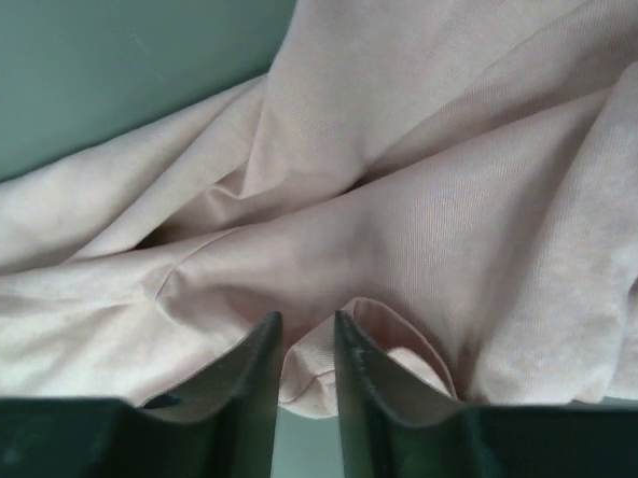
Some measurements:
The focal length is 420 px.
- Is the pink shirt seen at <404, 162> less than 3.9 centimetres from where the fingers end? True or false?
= False.
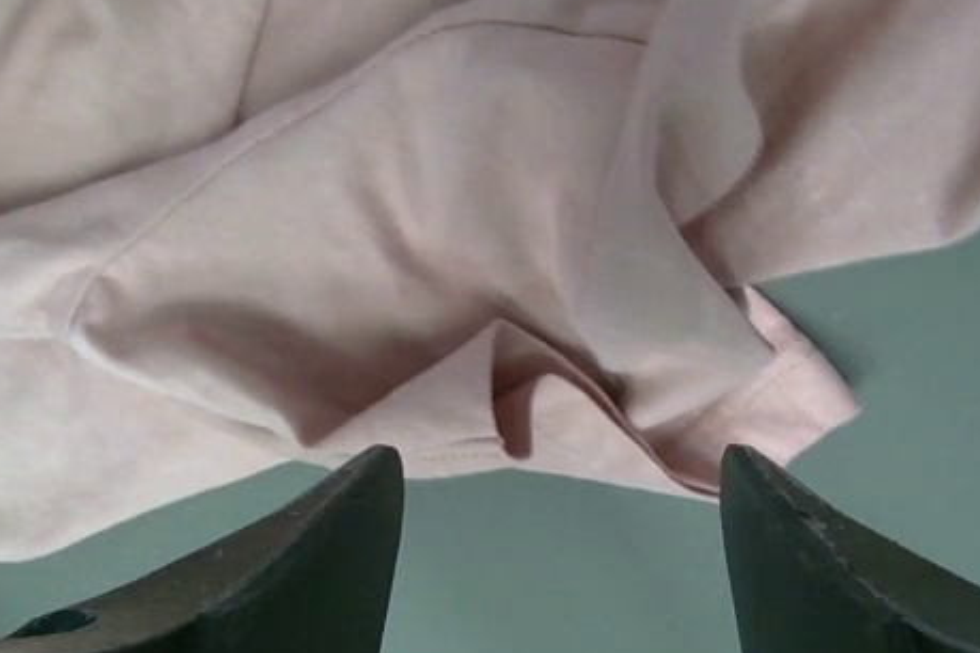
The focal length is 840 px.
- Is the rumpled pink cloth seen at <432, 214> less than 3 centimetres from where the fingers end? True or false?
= False.
